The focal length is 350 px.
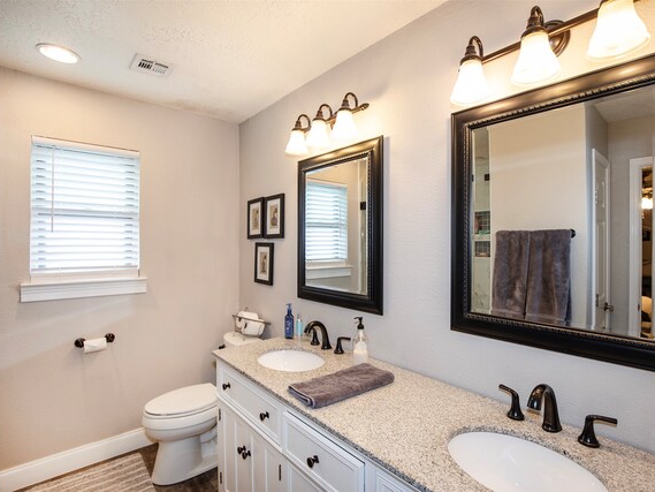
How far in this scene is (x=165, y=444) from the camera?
2.21m

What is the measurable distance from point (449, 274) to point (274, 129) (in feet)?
5.74

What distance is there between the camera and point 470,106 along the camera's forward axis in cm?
138

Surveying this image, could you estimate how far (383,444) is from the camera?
1.01 m

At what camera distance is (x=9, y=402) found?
2156 mm

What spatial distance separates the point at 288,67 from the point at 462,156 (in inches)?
48.6

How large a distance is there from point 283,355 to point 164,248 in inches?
52.8

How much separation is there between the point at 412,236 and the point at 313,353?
0.86m

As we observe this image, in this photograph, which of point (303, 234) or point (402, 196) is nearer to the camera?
point (402, 196)

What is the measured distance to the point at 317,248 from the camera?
2.15 metres

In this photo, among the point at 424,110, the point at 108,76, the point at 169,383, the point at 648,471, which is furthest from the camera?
the point at 169,383

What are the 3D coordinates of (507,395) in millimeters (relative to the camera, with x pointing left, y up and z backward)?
(-672, -559, -1276)

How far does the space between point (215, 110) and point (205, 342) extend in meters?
1.86

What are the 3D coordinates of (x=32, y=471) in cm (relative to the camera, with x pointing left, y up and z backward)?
(180, -138, -220)

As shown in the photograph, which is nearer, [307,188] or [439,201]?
[439,201]

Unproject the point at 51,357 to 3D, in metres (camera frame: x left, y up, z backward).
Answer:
(1.75, -0.71, -2.28)

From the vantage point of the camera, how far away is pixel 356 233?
1.89 meters

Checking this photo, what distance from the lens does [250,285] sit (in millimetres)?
2882

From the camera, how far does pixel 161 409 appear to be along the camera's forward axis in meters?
2.15

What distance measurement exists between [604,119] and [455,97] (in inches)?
18.5

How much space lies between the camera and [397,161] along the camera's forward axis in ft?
5.49

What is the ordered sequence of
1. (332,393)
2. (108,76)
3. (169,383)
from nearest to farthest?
(332,393) < (108,76) < (169,383)

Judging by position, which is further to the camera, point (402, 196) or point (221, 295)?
point (221, 295)
